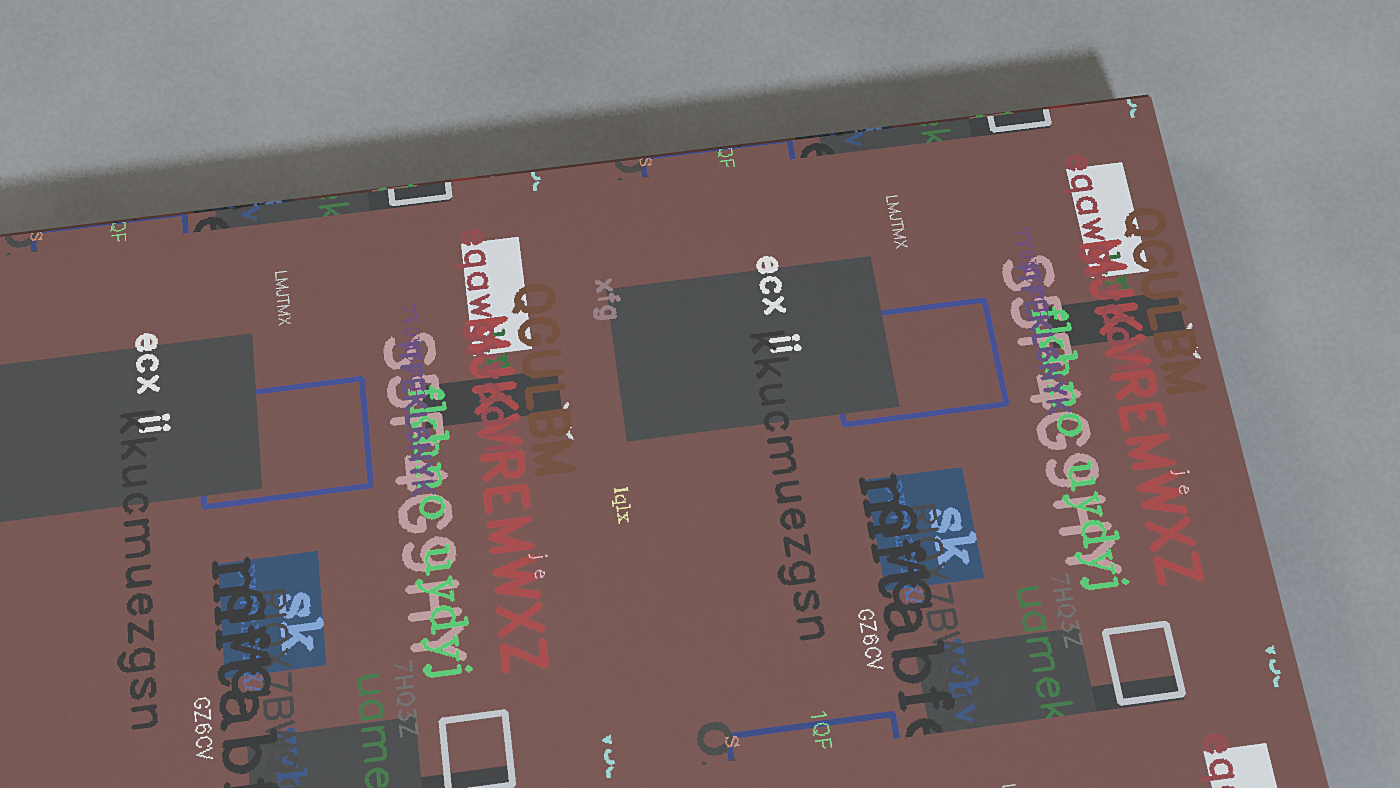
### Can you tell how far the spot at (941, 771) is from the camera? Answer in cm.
~29.5 cm

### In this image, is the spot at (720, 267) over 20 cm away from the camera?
Yes

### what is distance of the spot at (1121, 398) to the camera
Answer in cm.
~31.7 cm

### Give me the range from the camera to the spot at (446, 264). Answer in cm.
~32.6 cm

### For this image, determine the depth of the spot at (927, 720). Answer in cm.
~29.8 cm

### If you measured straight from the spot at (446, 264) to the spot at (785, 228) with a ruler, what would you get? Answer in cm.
~4.7 cm

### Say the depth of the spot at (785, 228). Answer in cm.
~32.8 cm

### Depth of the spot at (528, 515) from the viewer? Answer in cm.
~31.0 cm

